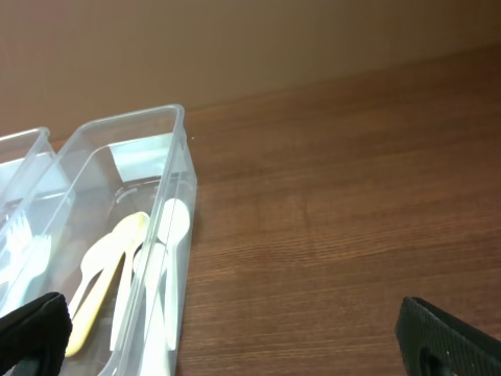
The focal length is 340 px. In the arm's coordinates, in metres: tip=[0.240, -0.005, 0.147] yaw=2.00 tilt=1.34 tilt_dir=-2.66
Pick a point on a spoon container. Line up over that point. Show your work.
Spoon container: pixel (115, 157)
Where the gripper would land: below the picture
Offset right in the picture ~ -0.178 m
Offset up in the picture ~ 0.308 m
Picture right, in the arm's axes = (cos(yaw), sin(yaw)) = (cos(2.00), sin(2.00)) = (-0.416, 0.909)
Picture up, in the arm's axes = (-sin(yaw), cos(yaw)) = (-0.909, -0.416)
Move = offset right * picture right + offset up * picture up = -0.178 * (-0.416, 0.909) + 0.308 * (-0.909, -0.416) = (-0.206, -0.290) m
Target = tip + move = (0.240, -0.005) + (-0.206, -0.290) = (0.034, -0.295) m
Distance to move = sqrt((-0.206)**2 + (-0.290)**2) = 0.356 m
Lined up before the move (within 0.02 m)? 0.356 >= 0.02, so no
